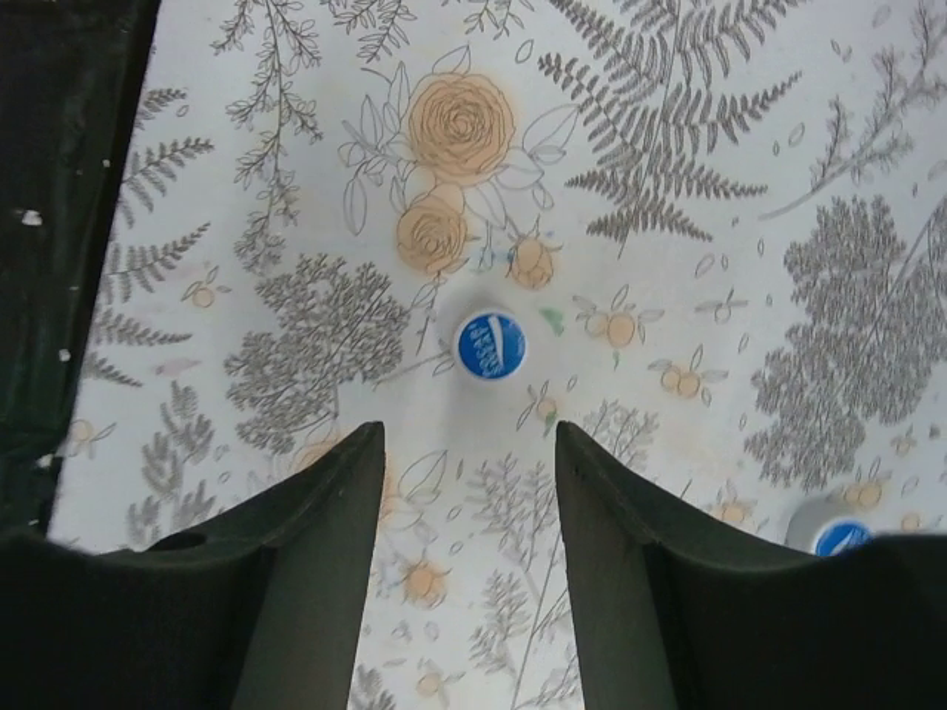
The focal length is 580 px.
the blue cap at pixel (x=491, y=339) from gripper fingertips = 7.0 centimeters
